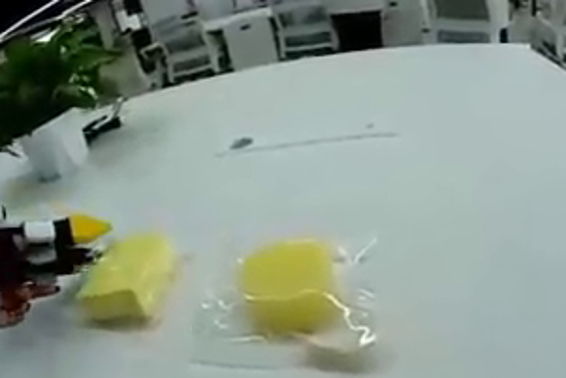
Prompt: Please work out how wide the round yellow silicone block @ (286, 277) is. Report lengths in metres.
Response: Around 0.073m across.

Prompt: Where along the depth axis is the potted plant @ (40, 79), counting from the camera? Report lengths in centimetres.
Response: The potted plant @ (40, 79) sits about 64.6cm away.

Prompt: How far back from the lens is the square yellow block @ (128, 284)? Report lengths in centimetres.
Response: That's 34.8cm.

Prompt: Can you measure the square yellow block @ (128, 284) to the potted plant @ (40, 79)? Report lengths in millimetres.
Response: Just about 593mm.

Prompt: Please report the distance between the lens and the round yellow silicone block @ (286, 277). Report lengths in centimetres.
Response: Around 30.8cm.

